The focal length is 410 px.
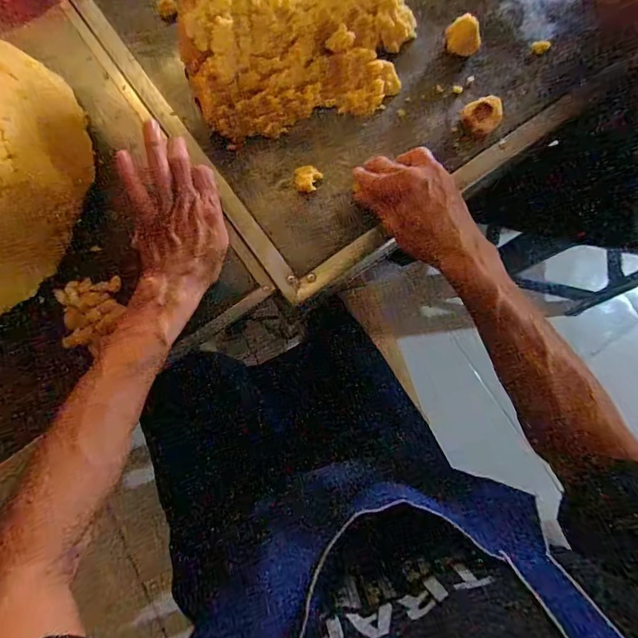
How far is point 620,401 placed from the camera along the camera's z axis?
1.377 meters

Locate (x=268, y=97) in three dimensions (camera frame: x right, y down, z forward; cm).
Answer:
(-5.8, -25.7, 44.2)

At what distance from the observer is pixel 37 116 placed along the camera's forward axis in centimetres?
36.9

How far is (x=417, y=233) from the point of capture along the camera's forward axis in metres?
0.392

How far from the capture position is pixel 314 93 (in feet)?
1.489

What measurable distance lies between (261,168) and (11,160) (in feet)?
0.800

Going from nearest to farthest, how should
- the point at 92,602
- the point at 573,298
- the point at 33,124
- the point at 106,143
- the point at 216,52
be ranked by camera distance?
the point at 92,602 → the point at 33,124 → the point at 216,52 → the point at 106,143 → the point at 573,298

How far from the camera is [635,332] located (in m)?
1.247

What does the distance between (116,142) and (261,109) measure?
17.6 cm

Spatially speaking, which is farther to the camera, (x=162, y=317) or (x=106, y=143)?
(x=106, y=143)

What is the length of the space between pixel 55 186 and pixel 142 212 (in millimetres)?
113

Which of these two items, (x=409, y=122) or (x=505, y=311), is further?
(x=409, y=122)

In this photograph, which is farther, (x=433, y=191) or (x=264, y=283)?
(x=264, y=283)

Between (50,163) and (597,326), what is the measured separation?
145.8cm

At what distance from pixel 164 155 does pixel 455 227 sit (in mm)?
278

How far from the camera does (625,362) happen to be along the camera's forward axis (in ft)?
4.296

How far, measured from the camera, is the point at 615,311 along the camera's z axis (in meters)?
1.254

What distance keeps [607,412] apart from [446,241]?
199 millimetres

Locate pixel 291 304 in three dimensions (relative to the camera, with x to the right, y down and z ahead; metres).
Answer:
(-0.031, -0.018, 0.435)

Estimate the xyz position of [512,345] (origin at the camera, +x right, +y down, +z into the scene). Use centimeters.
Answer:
(17.3, 2.0, 38.9)

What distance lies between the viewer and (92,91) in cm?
45.2

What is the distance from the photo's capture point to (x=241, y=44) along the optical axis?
0.410 meters

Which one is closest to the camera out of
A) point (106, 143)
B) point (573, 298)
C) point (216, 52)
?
point (216, 52)
